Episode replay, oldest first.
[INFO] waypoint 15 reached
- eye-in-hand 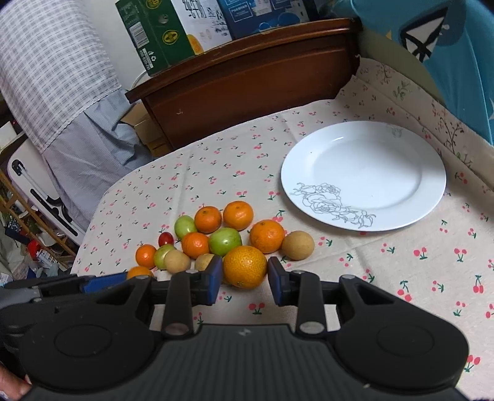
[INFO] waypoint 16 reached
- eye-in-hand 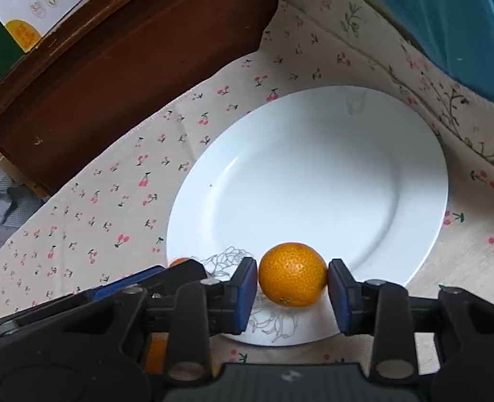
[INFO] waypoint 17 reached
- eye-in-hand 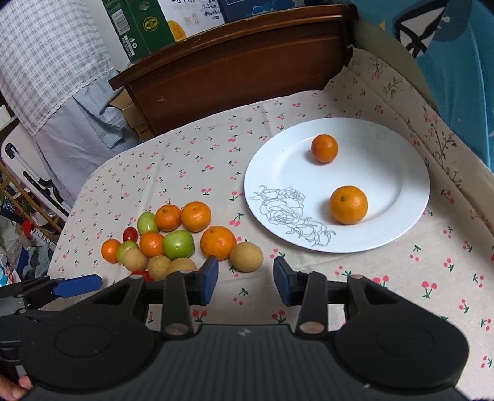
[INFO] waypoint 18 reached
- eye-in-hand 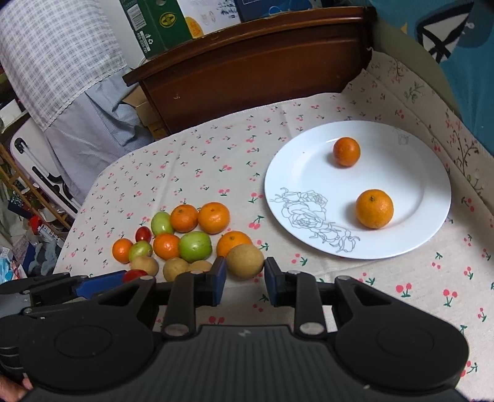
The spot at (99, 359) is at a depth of 0.038 m.
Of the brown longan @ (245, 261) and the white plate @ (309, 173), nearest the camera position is the brown longan.
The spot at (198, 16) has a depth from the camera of 0.312 m.
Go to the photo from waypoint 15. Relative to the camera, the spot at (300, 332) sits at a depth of 0.056 m.
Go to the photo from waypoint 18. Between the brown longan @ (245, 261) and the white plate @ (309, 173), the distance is 0.146 m.
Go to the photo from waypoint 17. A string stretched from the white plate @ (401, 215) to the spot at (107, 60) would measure 0.878 m.
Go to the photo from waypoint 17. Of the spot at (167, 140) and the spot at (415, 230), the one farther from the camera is the spot at (167, 140).
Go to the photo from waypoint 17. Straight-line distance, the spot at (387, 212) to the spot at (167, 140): 0.382 m.
